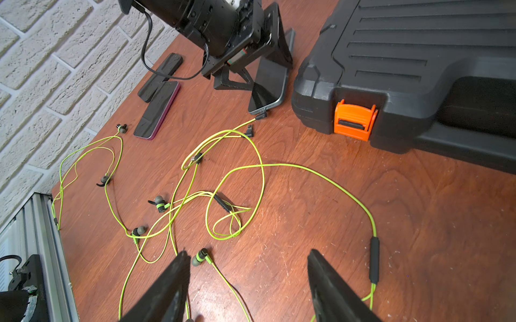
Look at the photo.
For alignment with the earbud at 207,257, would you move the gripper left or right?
Left!

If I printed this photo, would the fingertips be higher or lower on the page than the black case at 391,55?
In the photo, the fingertips appear lower than the black case at 391,55.

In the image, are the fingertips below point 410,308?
No.

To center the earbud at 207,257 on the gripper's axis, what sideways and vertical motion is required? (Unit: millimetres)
To line the gripper up with the earbud at 207,257 in its own frame, it should move 53 mm to the left and 115 mm down.

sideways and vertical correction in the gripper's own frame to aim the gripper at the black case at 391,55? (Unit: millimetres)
It's 123 mm to the right and 92 mm up in the gripper's frame.

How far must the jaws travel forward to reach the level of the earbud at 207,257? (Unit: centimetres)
Something like 8.6 cm.

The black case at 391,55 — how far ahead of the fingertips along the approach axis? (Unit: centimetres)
Something like 11.7 cm.

